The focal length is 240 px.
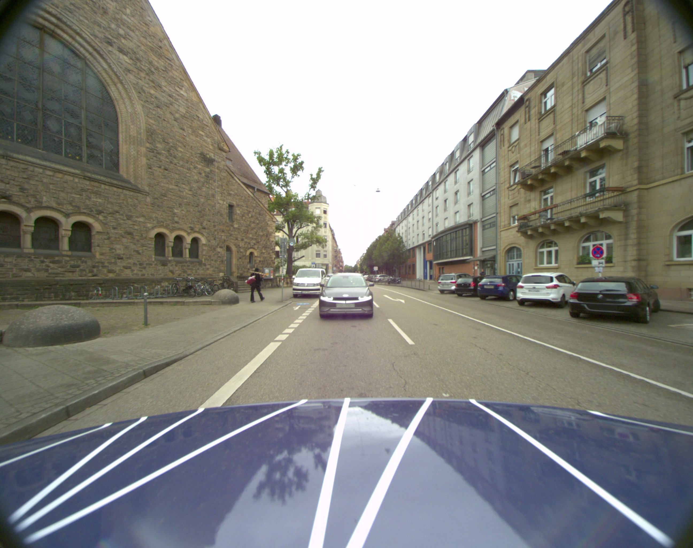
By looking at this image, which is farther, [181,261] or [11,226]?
[181,261]

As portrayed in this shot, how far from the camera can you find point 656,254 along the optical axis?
1135cm

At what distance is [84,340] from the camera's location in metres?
5.15

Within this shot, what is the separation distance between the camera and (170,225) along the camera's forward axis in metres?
14.6

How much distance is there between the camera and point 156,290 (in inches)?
544

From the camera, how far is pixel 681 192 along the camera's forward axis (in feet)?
34.4

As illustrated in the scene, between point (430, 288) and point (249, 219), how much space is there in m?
19.8

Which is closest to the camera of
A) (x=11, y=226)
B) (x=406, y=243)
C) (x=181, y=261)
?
(x=11, y=226)

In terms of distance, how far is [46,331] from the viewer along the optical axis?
4716 millimetres

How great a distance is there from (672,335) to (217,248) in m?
21.5

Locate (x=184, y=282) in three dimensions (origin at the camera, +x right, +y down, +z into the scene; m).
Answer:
(-10.23, 0.39, 15.23)

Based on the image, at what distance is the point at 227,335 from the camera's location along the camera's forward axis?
6.80 metres

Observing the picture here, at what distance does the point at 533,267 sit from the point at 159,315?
76.2 ft

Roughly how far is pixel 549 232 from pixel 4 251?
2793 cm

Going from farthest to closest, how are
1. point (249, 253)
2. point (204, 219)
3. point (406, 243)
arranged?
point (406, 243) > point (249, 253) > point (204, 219)

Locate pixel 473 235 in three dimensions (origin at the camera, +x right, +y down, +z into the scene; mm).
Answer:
(14429, -4764, 28037)

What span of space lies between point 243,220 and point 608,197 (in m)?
24.1

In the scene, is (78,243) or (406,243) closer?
(78,243)

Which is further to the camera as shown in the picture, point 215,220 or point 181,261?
point 215,220

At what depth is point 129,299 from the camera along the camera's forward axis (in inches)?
499

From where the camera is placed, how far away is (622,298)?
24.3 ft

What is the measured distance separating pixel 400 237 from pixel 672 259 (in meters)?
44.5

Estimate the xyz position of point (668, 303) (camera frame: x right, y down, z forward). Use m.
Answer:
(14.27, 1.21, 10.82)
